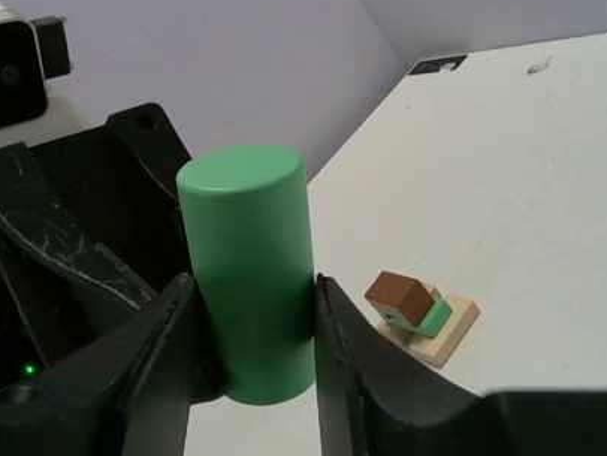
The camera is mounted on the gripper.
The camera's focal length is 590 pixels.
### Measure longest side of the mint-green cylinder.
0.064 m

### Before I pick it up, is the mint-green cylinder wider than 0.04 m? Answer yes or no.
no

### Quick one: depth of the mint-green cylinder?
0.124 m

